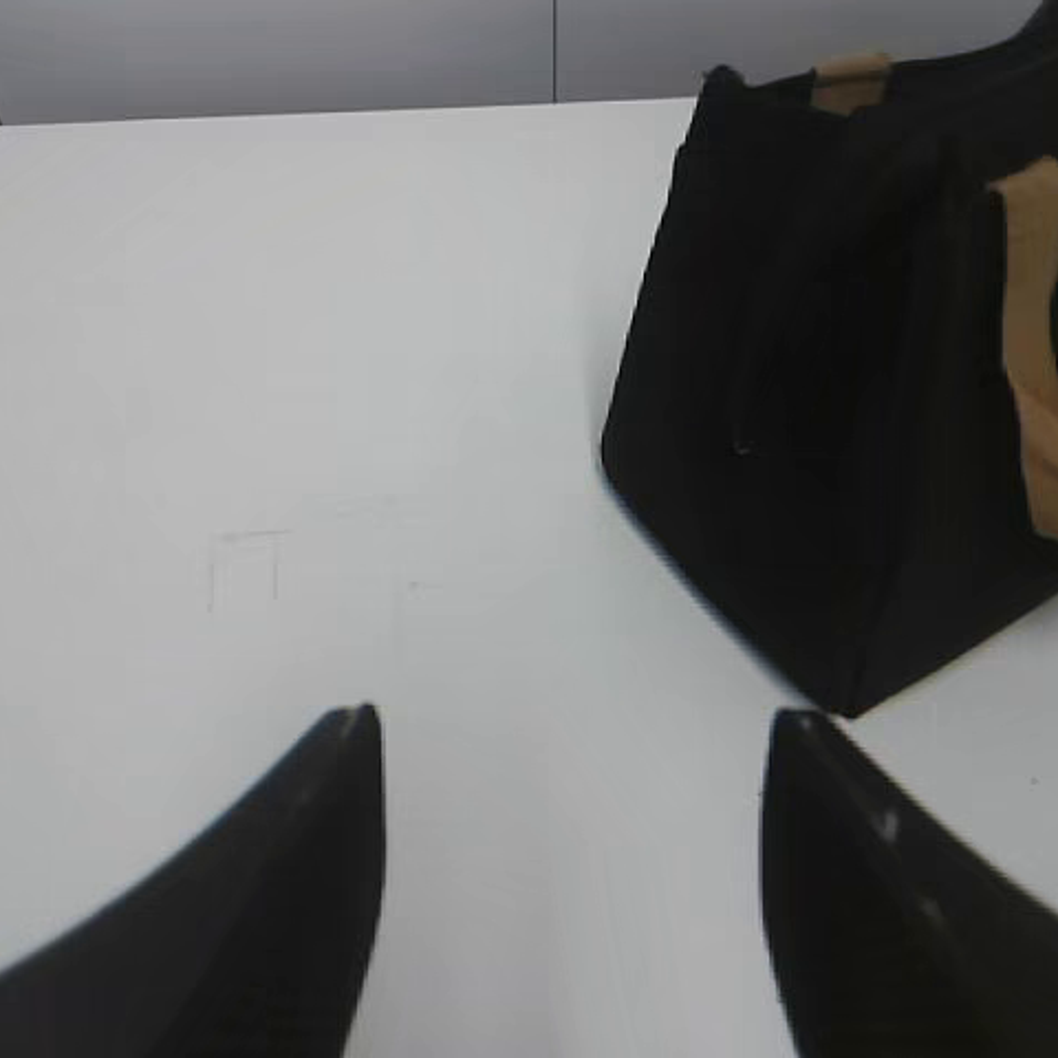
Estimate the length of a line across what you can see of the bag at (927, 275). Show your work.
Actual size ≈ 21.0 cm
Edge pixels: (927, 60), (927, 673)
Apparent size = 673 − 60 = 613 px
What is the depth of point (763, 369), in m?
0.35
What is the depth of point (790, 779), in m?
0.10
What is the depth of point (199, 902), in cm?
7.9
